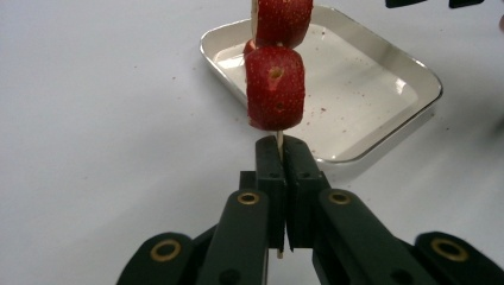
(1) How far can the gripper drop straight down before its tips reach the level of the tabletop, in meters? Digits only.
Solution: 0.040
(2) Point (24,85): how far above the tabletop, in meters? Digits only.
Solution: 0.000
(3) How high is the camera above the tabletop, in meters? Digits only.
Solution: 0.134
